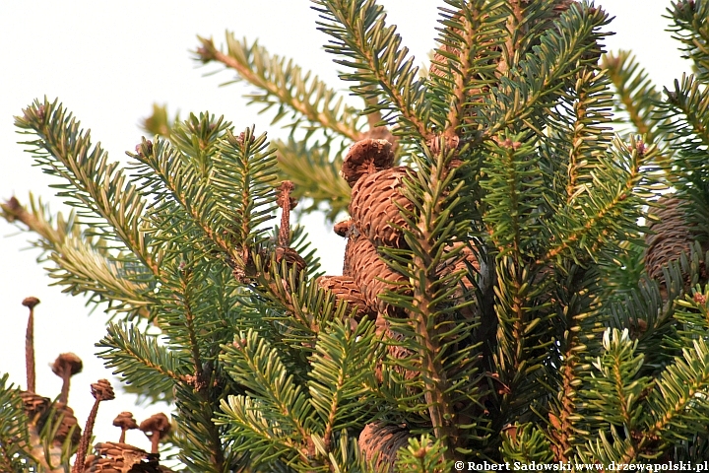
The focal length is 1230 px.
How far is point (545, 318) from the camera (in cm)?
75.7
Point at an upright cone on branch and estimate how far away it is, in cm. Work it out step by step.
Pixel: (667, 237)
Opposite edges: (656, 279), (677, 197)
Span in the image = √((677 - 656)² + (279 - 197)²) = 85 px
True span ≈ 6.2 cm
Distance = focal length · true span / span in the image = 1230 · 6.2 / 85 = 89.7 cm
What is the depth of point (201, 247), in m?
0.79
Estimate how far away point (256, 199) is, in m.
0.78
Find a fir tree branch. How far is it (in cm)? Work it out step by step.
Pixel: (88, 178)
Opposite edges: (31, 105), (159, 273)
Span in the image = √((159 - 31)² + (273 - 105)²) = 211 px
True span ≈ 14.2 cm
Distance = focal length · true span / span in the image = 1230 · 14.2 / 211 = 82.8 cm
